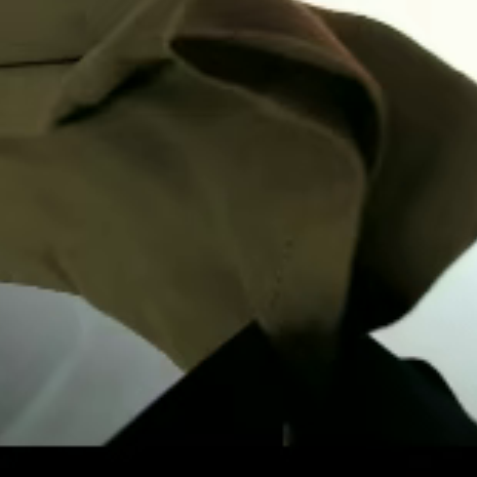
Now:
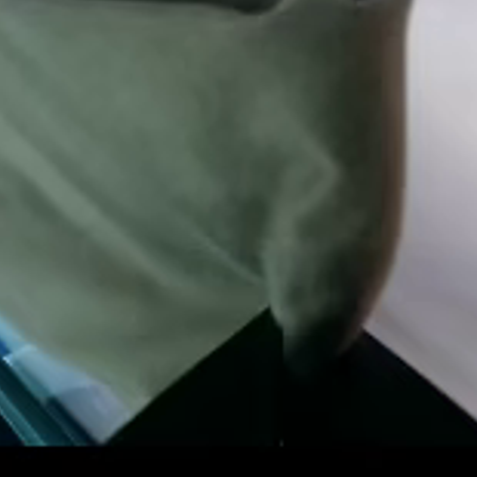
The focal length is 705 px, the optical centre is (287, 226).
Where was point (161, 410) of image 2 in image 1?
on the gripper
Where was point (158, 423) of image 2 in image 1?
on the gripper
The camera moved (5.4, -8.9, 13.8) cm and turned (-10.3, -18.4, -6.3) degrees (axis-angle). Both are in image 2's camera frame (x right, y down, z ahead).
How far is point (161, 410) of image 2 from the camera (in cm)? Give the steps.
In image 1: it moves with the camera, so can't triangulate
Estimated depth ≈ 10.8 cm
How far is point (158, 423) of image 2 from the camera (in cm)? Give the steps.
In image 1: it moves with the camera, so can't triangulate
Estimated depth ≈ 10.3 cm
